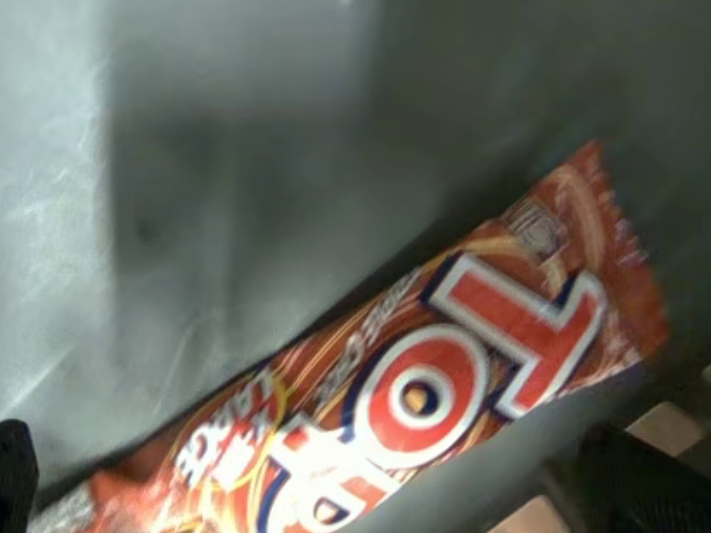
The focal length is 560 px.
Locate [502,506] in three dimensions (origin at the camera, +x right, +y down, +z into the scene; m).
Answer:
(0.035, 0.058, 0.141)

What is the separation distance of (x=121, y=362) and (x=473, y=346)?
0.08m

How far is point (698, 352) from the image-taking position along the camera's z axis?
0.471 feet

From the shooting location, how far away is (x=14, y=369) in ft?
0.43

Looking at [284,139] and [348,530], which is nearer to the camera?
[284,139]

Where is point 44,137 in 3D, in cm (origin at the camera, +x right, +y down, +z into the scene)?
(-6.9, -2.9, 11.8)

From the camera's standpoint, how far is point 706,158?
14.2 cm

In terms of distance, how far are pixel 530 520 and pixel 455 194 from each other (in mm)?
75

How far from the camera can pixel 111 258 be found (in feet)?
0.42

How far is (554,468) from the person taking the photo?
0.470ft

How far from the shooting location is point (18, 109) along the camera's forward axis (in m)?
0.12

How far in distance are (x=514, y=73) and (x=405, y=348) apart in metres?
0.07

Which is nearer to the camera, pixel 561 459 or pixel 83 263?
pixel 83 263

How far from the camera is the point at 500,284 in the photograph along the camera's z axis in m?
0.12

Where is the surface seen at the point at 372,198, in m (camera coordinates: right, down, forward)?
(0.004, -0.016, 0.133)

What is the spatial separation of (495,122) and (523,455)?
0.09m

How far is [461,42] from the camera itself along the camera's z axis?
0.13 meters

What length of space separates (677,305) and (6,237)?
0.542 ft

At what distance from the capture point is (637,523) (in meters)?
0.08

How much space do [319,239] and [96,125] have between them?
0.186 ft
